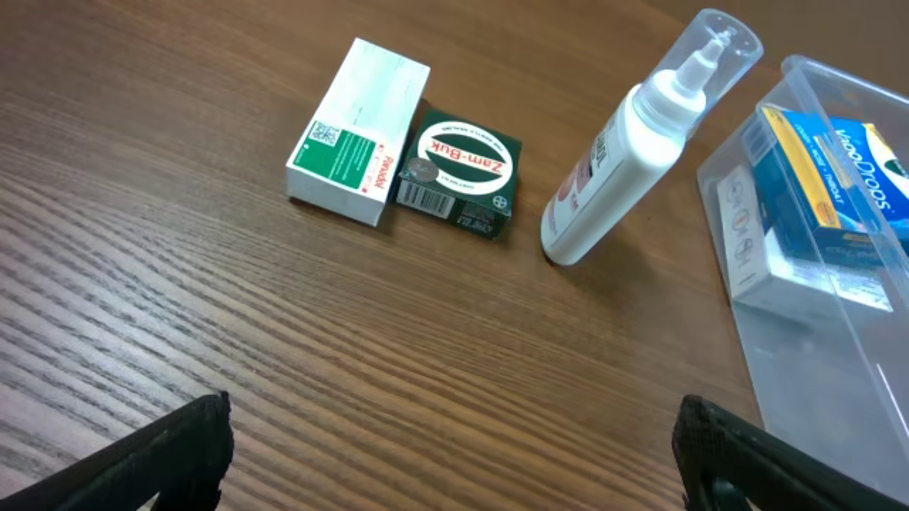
<question>in this photo, which way does the container @ <818, 304> have to slide to end up at the white spray bottle: right or left?</question>
<answer>Left</answer>
<question>Would a 30 millimeters gap between the fingers be too small for the green Zam-Buk box @ <459, 171>? (Y/N)</question>
<answer>Y</answer>
<question>Is the white-and-green box @ <345, 156> less than 38 millimeters in width? (Y/N)</question>
<answer>N</answer>
<question>Moving the container @ <818, 304> toward the white-and-green box @ <345, 156>: up or down, as seen in the picture?</question>
<answer>Up</answer>
<question>As seen in the frame, should the white spray bottle be carried up or down to reach the container @ <818, 304>?</question>
<answer>Down</answer>
<question>Keeping the container @ <818, 304> where it is, which way must the green Zam-Buk box @ <459, 171> be moved to reach it, right or left?</question>
<answer>Right</answer>
